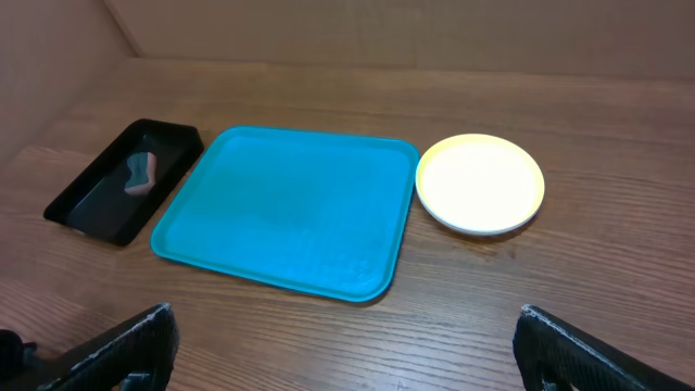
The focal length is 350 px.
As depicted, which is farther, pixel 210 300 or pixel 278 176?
pixel 278 176

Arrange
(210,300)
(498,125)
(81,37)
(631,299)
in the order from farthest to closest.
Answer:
(81,37) > (498,125) > (210,300) > (631,299)

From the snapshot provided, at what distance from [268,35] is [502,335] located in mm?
787

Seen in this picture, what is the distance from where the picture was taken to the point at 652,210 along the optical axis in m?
0.484

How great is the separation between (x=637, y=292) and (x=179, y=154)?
0.785 metres

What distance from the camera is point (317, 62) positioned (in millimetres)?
856

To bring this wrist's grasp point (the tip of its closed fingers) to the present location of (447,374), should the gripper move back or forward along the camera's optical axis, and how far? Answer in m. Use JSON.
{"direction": "forward", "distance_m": 0.310}

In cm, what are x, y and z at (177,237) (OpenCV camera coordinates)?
(-28.2, 7.3, 59.3)

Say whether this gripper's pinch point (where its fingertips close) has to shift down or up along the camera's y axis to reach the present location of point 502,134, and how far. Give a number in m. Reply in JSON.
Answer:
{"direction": "up", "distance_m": 0.140}

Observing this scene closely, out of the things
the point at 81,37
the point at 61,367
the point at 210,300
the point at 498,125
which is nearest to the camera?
the point at 61,367

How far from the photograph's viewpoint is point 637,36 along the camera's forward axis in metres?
0.598

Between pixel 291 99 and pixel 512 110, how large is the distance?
0.451 metres

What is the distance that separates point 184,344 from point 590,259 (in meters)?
0.555

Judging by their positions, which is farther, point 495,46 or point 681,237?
point 495,46

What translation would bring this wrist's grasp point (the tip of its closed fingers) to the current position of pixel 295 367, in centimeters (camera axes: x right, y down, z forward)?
(-6.0, 18.1, 34.2)

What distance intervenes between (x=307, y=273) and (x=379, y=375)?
16.8 centimetres

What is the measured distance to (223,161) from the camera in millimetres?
691

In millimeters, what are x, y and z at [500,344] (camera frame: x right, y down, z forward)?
(184, 178, 414)

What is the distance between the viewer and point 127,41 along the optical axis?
103.7 centimetres

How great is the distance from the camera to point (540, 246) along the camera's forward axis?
18.90 inches

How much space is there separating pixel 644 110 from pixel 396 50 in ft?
1.524

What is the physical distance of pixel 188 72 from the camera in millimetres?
940

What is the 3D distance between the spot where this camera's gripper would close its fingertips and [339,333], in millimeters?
387

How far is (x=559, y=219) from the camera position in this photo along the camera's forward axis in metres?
0.499

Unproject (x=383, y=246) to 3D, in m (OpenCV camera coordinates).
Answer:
(0.057, 0.076, 0.517)

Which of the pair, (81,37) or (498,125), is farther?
(81,37)

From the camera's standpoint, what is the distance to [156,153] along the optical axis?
74.0cm
